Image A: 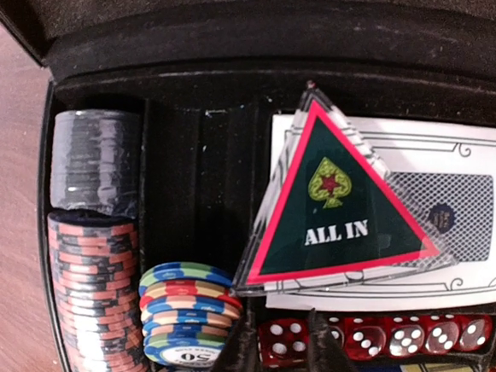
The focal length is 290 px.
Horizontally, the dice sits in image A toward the right.
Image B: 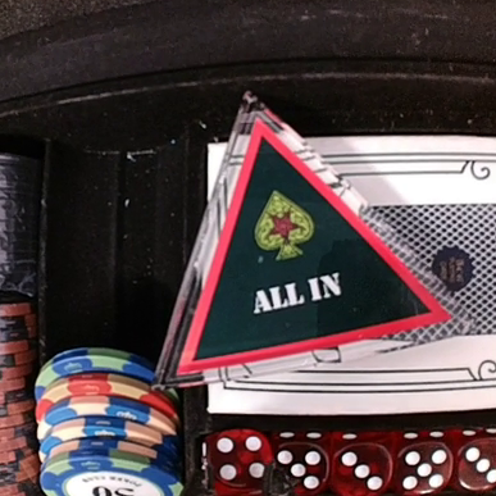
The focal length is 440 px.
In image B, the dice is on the right.
